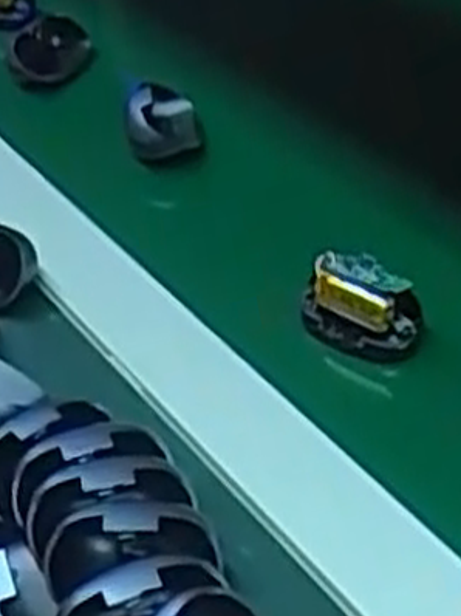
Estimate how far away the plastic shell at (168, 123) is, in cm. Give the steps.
Opposite edges: (155, 82), (155, 163)
Physical size ≈ 4.3 cm
Apparent size = 163 − 82 = 81 px
Focal length ≈ 1220 px
Distance from the camera = focal length × physical size ÷ apparent size = 1220 × 4.3 ÷ 81 = 64.8 cm
